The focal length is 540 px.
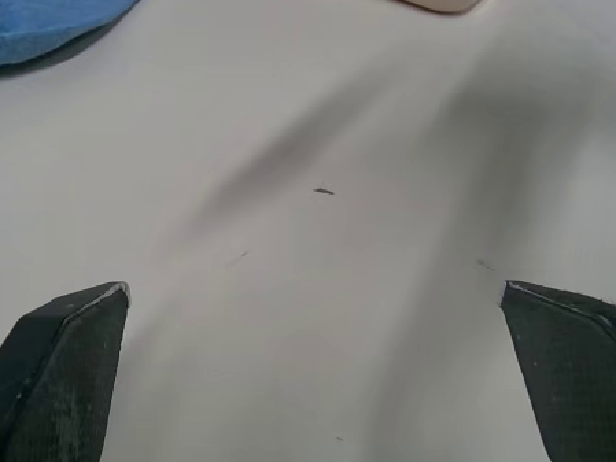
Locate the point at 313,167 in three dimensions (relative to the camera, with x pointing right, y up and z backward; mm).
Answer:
(2, 24, -214)

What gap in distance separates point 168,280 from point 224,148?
73 millimetres

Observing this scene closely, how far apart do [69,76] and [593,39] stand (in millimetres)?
331

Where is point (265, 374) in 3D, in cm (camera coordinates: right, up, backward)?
(-1.1, -3.8, -14.1)

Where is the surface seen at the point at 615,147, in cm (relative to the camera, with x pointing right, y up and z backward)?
(14.5, 3.9, -26.6)

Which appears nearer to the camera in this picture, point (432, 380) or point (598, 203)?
point (432, 380)

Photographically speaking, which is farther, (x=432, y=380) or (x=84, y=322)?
(x=432, y=380)

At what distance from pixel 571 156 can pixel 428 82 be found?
0.078 m

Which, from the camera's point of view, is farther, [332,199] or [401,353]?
[332,199]

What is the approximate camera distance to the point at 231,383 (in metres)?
0.137

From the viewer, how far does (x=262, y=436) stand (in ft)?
0.420

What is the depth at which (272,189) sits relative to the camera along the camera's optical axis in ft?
0.655

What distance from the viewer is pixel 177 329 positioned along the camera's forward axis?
0.147 m

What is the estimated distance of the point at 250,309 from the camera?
0.514ft

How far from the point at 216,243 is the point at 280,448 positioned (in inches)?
2.82

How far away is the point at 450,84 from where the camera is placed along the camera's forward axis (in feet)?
0.941

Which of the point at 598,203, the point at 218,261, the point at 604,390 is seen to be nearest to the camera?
the point at 604,390

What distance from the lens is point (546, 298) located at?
0.088 metres

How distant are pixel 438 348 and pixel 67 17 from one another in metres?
0.237

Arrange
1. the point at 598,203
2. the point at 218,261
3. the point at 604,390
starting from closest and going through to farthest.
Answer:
the point at 604,390 → the point at 218,261 → the point at 598,203

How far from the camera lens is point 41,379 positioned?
0.201ft

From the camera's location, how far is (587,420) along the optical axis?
7.7cm
